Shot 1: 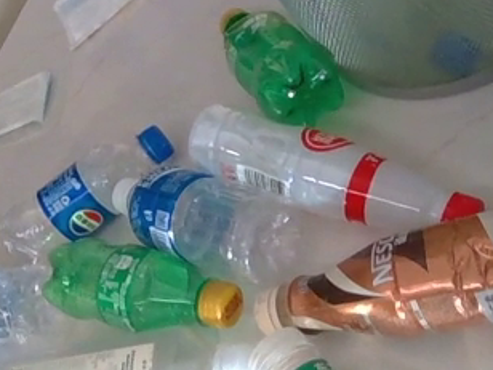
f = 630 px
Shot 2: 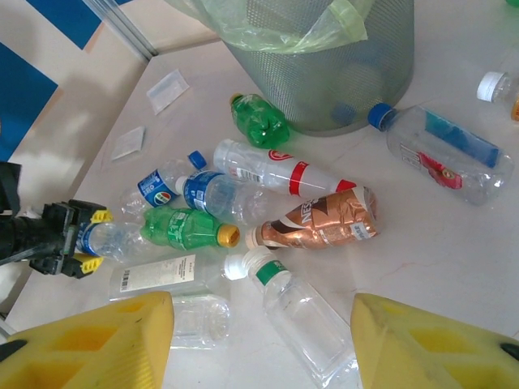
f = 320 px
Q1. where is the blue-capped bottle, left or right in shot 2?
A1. right

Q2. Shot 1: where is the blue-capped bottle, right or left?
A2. left

